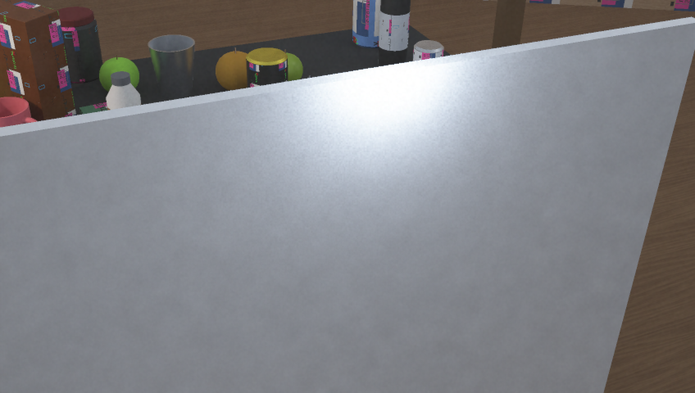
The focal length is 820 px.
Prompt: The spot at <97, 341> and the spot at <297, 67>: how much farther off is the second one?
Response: 0.59m farther.

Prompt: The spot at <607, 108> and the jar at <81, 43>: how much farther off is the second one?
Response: 0.41m farther.

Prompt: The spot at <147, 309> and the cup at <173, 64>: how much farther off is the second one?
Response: 0.51m farther.

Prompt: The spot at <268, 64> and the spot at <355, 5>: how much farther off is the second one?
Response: 0.32m farther.

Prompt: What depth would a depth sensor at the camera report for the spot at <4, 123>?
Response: Approximately 1.30m.

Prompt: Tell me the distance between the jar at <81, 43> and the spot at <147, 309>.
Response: I get 0.75m.

